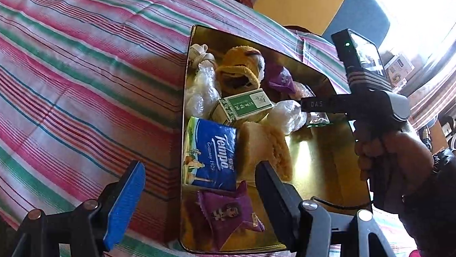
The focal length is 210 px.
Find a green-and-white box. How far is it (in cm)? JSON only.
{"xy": [243, 105], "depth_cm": 23.3}
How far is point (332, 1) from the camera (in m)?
0.756
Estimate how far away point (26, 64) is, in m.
0.197
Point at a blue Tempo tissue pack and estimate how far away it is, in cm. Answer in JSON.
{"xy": [211, 159], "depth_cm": 18.6}
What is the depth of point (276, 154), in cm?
20.7
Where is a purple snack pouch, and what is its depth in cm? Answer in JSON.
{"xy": [228, 213], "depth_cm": 15.5}
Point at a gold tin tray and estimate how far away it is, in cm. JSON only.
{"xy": [332, 169], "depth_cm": 27.5}
